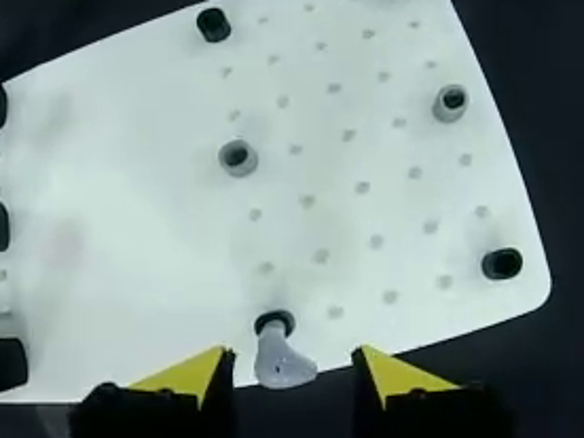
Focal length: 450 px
| point x=62, y=314 camera distance (cm) | 16.6 |
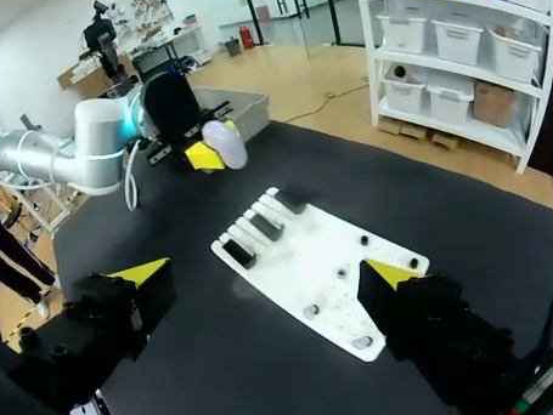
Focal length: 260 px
| point x=372, y=217 camera distance (cm) | 38.4 |
